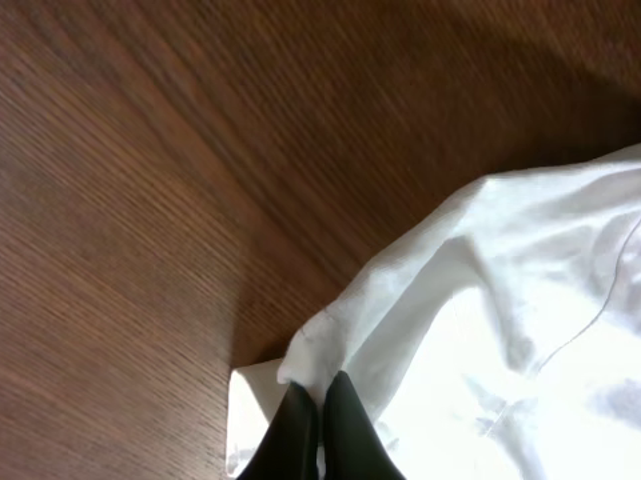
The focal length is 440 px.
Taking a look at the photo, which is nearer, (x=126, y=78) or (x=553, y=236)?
(x=126, y=78)

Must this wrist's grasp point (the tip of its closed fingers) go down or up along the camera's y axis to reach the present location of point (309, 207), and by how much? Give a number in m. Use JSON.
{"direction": "up", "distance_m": 0.046}

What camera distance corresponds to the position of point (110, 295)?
15.7cm

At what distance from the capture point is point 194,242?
0.513 feet

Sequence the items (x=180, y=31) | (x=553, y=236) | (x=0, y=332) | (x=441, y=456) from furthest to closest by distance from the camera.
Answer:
1. (x=441, y=456)
2. (x=553, y=236)
3. (x=0, y=332)
4. (x=180, y=31)

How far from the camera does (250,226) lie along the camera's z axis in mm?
158

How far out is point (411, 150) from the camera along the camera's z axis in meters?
0.160

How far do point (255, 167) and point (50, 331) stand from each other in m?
0.096

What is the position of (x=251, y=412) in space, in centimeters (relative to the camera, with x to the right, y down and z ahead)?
(-2.7, 6.9, 17.3)

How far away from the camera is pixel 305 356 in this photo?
0.092 meters

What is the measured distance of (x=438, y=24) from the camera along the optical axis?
0.147 m

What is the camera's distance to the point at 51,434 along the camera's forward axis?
171mm

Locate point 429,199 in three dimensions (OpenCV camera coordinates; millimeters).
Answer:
(42, -16, 167)

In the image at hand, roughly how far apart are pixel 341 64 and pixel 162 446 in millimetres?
167

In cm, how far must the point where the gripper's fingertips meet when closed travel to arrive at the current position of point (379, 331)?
7.9

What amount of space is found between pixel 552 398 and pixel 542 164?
0.117 m

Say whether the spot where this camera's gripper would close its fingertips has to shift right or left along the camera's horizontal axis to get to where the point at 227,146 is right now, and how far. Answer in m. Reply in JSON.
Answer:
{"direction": "left", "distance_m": 0.032}

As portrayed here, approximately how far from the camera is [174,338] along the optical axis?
16.7 centimetres

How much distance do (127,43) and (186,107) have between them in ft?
0.081

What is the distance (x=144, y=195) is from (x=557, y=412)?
0.215 meters

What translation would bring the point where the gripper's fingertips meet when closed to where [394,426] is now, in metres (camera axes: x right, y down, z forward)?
(0.032, 0.048, 0.093)

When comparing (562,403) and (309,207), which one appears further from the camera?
(562,403)

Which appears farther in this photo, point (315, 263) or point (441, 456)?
point (441, 456)

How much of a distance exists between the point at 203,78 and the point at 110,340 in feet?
0.333

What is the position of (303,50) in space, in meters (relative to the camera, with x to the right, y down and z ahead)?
(-0.005, -0.062, 0.142)

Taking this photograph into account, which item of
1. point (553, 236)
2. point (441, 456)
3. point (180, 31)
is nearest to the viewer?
point (180, 31)

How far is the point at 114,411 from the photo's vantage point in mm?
173
